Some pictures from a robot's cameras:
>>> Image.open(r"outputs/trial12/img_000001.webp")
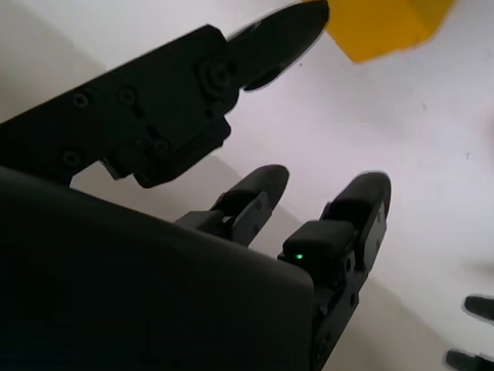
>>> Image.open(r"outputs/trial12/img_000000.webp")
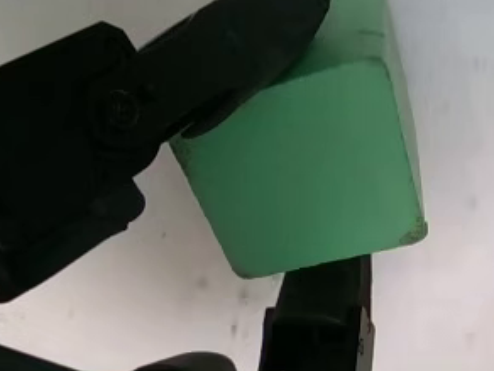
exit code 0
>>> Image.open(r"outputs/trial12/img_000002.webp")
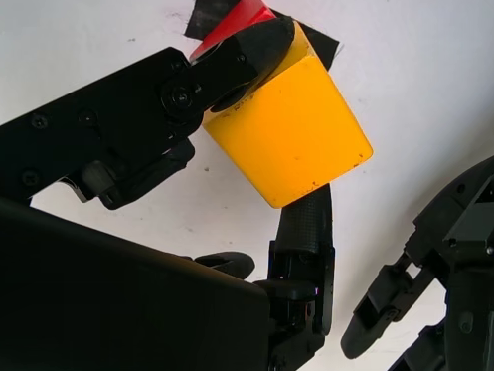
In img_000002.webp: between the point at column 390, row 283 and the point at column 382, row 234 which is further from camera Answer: point at column 382, row 234
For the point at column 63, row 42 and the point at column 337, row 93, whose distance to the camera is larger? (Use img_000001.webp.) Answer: point at column 63, row 42
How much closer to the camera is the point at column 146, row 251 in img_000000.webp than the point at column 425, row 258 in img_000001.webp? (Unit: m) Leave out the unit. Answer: 0.258
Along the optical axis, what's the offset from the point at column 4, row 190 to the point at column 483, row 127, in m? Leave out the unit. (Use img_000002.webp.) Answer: 0.221
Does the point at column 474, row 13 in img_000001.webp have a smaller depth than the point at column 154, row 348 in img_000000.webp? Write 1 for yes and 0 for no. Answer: 1
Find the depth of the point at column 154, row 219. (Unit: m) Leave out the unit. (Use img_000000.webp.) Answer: 0.245
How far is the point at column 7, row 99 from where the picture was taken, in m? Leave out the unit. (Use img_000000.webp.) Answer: 0.084
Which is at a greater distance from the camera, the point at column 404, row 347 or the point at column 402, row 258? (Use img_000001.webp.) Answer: point at column 404, row 347
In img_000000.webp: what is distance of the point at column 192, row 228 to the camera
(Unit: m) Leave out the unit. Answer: 0.247
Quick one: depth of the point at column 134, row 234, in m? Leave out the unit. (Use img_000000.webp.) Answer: 0.252
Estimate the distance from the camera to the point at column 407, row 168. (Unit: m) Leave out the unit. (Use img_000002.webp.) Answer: 0.303
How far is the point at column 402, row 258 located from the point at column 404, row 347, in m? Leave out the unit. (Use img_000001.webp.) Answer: 0.494
